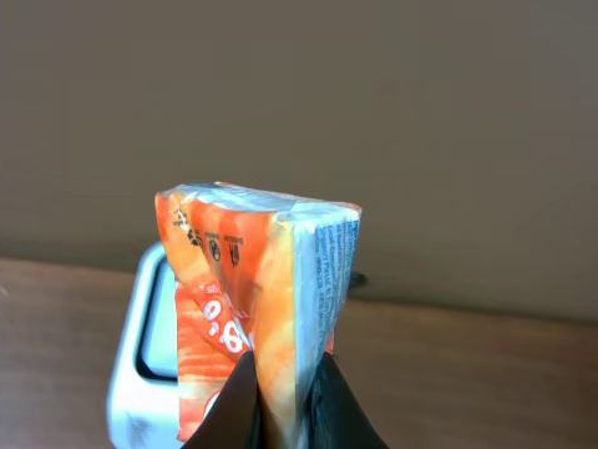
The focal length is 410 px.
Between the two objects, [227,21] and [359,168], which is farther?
[359,168]

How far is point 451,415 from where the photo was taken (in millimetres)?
322

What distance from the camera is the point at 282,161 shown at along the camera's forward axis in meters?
0.287

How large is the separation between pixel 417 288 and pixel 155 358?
252mm

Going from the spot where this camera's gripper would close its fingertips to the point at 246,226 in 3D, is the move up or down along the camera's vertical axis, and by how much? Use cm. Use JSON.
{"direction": "up", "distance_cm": 3.4}

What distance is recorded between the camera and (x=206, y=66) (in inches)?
9.41

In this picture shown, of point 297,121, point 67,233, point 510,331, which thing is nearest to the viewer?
point 297,121

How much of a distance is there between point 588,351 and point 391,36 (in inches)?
14.60

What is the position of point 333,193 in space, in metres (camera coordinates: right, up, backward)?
(0.026, 0.023, -0.309)

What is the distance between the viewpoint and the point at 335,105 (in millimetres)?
260

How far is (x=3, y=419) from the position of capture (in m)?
0.251

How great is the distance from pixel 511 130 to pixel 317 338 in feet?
0.854

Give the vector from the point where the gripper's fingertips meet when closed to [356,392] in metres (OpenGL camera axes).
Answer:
(0.048, -0.097, -0.224)

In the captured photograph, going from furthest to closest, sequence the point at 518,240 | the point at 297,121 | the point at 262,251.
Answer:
the point at 518,240, the point at 297,121, the point at 262,251

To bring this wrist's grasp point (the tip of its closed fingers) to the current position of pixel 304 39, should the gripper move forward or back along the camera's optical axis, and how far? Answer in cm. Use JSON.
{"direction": "forward", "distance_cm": 13.6}

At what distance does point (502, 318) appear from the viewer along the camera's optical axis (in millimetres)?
409

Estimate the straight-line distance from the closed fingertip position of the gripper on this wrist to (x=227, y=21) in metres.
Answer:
0.198

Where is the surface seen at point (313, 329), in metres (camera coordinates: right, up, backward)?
(0.003, -0.020, -0.075)

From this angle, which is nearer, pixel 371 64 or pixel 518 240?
pixel 371 64

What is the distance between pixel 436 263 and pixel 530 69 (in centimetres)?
17.6

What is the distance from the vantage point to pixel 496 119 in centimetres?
27.1

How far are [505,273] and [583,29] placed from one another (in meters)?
0.217

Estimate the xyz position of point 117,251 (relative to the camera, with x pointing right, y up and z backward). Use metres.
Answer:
(-0.154, -0.023, -0.338)

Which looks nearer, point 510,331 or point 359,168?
point 359,168

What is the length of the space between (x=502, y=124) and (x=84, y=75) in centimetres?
27.0

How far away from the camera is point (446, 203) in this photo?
32.0 cm

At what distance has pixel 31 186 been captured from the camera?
0.955 feet
